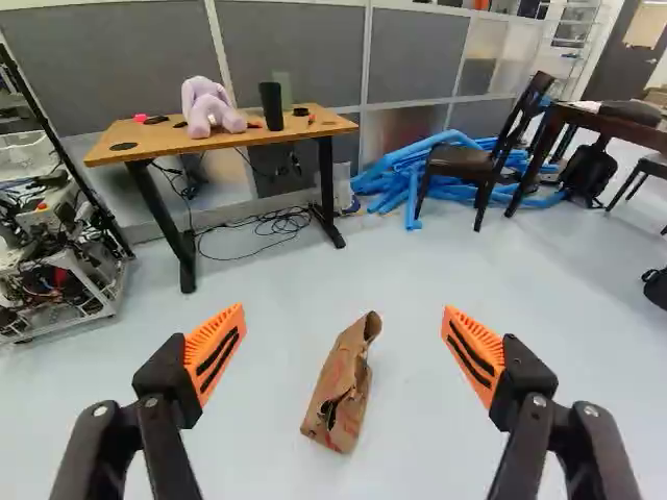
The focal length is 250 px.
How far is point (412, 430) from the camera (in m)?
0.851
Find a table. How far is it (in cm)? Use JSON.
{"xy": [163, 139], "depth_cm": 82.9}
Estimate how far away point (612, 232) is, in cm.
174.2
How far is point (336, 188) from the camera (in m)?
1.763
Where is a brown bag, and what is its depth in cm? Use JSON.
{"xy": [346, 382], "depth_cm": 67.7}
